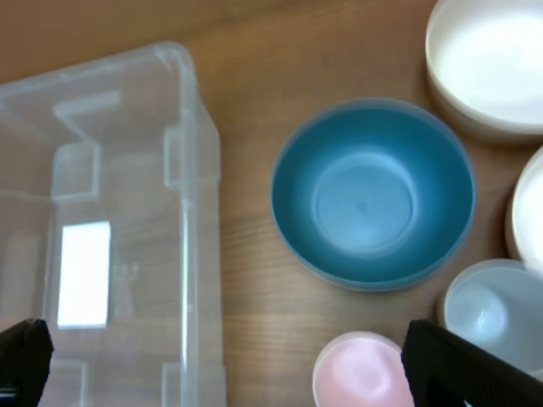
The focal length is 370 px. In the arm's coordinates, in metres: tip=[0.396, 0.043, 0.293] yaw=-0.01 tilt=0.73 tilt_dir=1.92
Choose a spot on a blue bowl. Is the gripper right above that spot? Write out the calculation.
Blue bowl: at (374, 195)
Where the gripper would land: (311, 310)
Gap right in the picture ≈ 0.068 m
Gap up in the picture ≈ 0.115 m
Picture right, in the arm's axes = (cos(yaw), sin(yaw)) = (cos(-0.01), sin(-0.01)) = (1.000, -0.010)
Picture up, in the arm's axes = (-sin(yaw), cos(yaw)) = (0.010, 1.000)
Move = gap right * picture right + gap up * picture up = 0.068 * (1.000, -0.010) + 0.115 * (0.010, 1.000) = (0.069, 0.114) m
Target = tip + move = (0.396, 0.043) + (0.069, 0.114) = (0.465, 0.157) m
Distance to move = sqrt(0.069^2 + 0.114^2) = 0.133 m
Lined up (within 0.02 m)? 0.133 >= 0.02, so no
